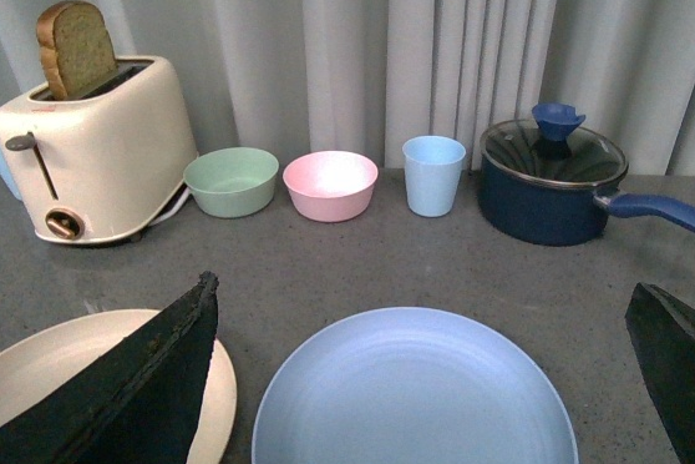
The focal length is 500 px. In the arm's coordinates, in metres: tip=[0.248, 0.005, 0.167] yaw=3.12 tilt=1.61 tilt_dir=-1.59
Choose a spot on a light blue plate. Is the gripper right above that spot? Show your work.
Light blue plate: pixel (416, 399)
Spot straight below the gripper: below the picture
Error right in the picture ~ 0.013 m
Error up in the picture ~ 0.187 m
Picture right, in the arm's axes = (cos(yaw), sin(yaw)) = (cos(3.12), sin(3.12)) = (-1.000, 0.022)
Picture up, in the arm's axes = (-sin(yaw), cos(yaw)) = (-0.022, -1.000)
Move = error right * picture right + error up * picture up = 0.013 * (-1.000, 0.022) + 0.187 * (-0.022, -1.000) = (-0.017, -0.187) m
Target = tip + move = (0.248, 0.005) + (-0.017, -0.187) = (0.231, -0.182) m
Length of the move = sqrt((-0.017)**2 + (-0.187)**2) = 0.188 m
Lined up (within 0.02 m)? 0.188 >= 0.02, so no
